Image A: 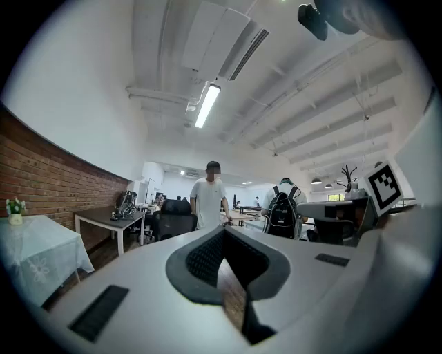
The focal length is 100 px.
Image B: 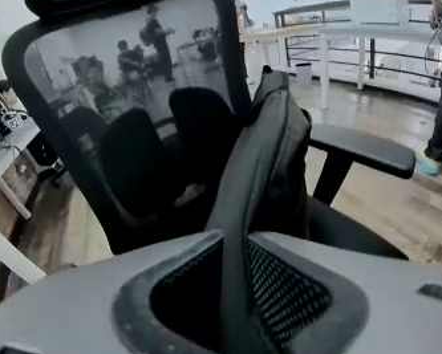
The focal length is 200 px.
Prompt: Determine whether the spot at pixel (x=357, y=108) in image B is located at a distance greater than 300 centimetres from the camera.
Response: No

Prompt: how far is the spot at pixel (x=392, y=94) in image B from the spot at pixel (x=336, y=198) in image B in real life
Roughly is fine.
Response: The straight-line distance between the spot at pixel (x=336, y=198) in image B and the spot at pixel (x=392, y=94) in image B is 161 centimetres.

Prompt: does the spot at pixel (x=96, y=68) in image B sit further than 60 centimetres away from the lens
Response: No

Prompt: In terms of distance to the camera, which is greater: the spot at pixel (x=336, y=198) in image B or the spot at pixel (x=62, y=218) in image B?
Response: Seen from the camera, of the spot at pixel (x=336, y=198) in image B and the spot at pixel (x=62, y=218) in image B the further one is the spot at pixel (x=62, y=218) in image B.

